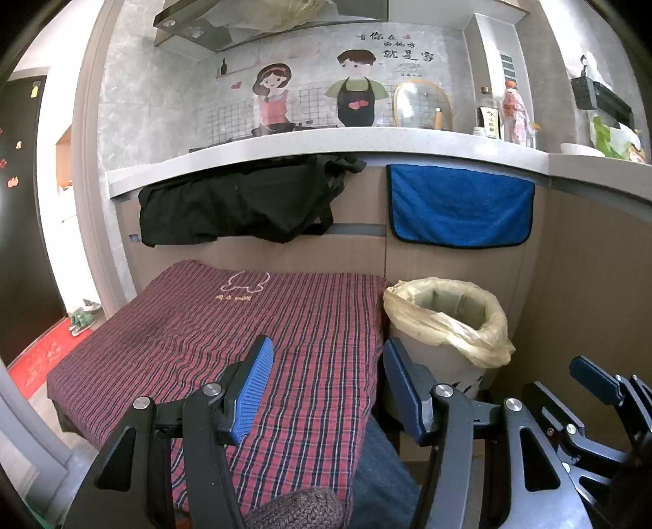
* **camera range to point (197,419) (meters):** 0.060
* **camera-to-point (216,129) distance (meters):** 1.032
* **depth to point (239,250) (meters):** 0.631
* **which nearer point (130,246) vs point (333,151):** point (333,151)
